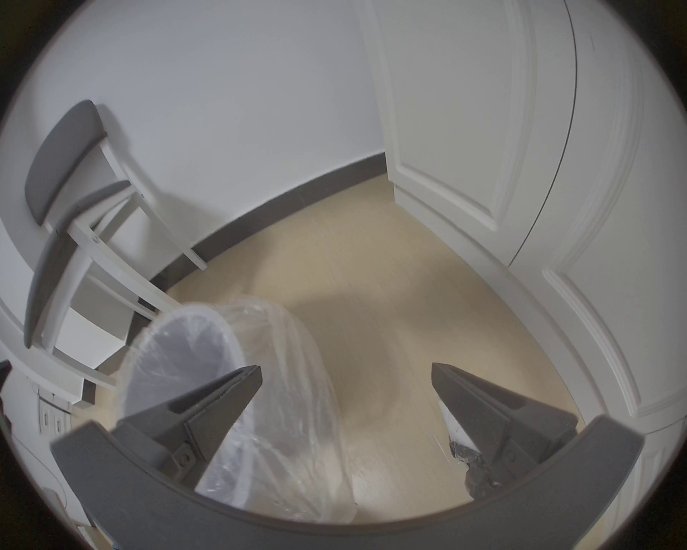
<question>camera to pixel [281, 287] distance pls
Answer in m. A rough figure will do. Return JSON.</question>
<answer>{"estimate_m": 0.48}</answer>
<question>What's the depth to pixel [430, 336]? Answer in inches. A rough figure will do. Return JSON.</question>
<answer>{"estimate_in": 12}</answer>
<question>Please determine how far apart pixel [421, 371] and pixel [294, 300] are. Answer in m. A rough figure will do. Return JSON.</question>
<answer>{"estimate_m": 0.32}</answer>
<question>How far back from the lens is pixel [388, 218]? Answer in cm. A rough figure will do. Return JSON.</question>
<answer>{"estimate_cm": 54}</answer>
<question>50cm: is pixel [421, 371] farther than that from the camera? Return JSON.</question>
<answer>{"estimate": false}</answer>
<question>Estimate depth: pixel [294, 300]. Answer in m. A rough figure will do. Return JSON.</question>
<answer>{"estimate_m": 0.44}</answer>
